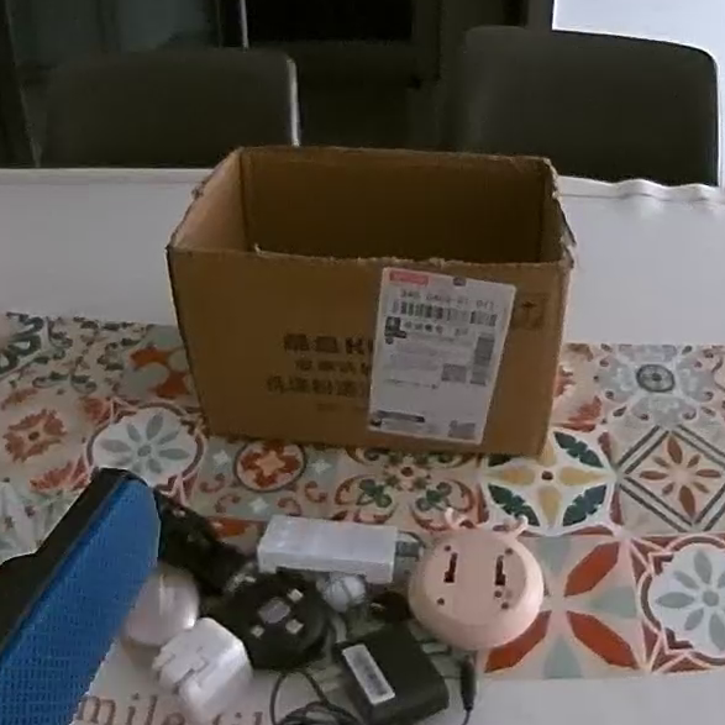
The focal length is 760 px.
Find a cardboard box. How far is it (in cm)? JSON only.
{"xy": [358, 299], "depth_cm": 43.5}
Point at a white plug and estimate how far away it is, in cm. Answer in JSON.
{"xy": [200, 662], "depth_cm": 31.7}
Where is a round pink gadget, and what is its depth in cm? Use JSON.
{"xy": [476, 589], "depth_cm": 37.5}
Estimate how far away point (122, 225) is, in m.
0.752
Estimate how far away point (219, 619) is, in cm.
36.4
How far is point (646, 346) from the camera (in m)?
0.609
